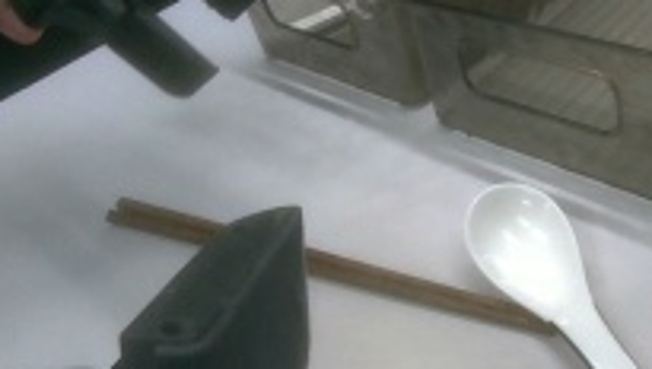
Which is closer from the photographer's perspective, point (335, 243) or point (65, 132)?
point (335, 243)

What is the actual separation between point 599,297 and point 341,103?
0.210m

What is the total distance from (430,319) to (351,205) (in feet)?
0.287

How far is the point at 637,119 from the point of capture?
25.5 centimetres

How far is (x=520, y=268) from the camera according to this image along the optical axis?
0.267 m

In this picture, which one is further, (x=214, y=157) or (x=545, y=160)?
(x=214, y=157)

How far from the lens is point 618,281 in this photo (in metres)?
0.256

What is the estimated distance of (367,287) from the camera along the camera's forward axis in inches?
11.76

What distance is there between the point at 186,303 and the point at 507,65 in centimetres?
25.1

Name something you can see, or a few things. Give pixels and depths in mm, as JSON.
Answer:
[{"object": "white spoon", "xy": [548, 265], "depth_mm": 262}, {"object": "chopsticks", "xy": [373, 278], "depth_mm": 298}]

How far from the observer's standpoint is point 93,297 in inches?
13.99

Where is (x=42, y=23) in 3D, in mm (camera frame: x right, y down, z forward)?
(-103, -60, 284)

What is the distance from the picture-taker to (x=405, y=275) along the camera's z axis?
293mm

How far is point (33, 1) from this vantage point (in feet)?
0.916

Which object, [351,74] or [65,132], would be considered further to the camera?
[65,132]

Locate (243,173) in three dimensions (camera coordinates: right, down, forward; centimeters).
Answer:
(-4.3, -0.6, 39.4)

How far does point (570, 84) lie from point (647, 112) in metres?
0.046

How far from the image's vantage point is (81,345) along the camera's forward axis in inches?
13.10
